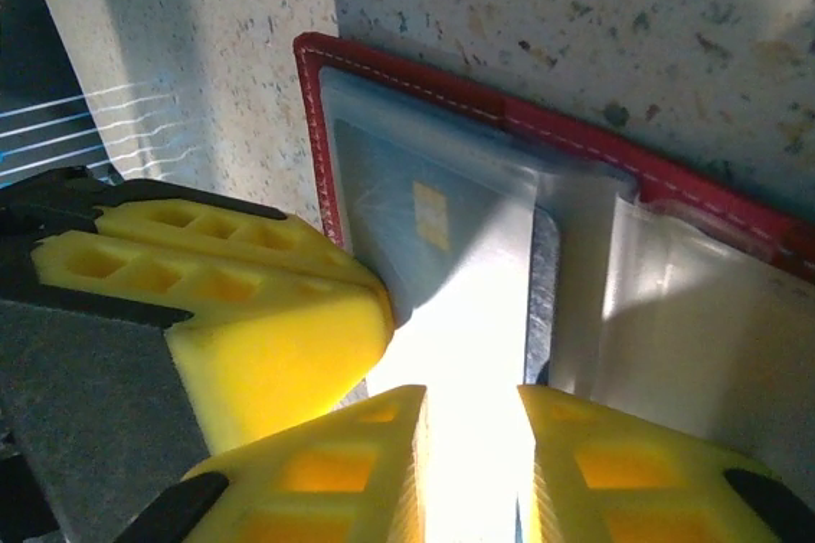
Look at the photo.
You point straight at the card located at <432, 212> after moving one centimetre left and three centimetres up.
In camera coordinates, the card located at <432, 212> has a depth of nine centimetres.
